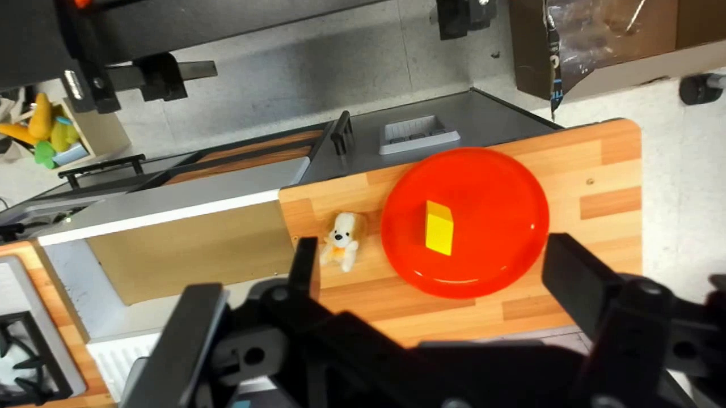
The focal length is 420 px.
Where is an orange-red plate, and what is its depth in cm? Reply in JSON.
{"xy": [499, 221], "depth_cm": 46.6}
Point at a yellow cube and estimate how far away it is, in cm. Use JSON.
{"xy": [439, 233], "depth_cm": 43.2}
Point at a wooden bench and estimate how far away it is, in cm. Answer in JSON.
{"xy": [613, 170], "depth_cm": 44.0}
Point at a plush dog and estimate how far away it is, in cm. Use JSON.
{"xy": [345, 232], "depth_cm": 45.8}
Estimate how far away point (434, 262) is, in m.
0.489
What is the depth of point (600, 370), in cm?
7.9
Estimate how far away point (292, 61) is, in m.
0.988
